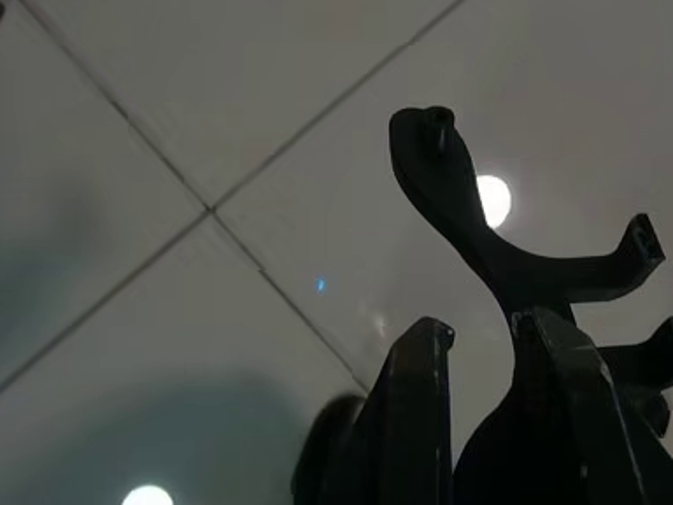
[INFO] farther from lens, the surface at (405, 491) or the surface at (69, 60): the surface at (69, 60)
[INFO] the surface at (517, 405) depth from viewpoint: 10 cm
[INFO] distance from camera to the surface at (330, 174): 63 cm
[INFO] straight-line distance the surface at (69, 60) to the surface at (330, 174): 23 cm
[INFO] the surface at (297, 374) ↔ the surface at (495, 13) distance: 37 cm
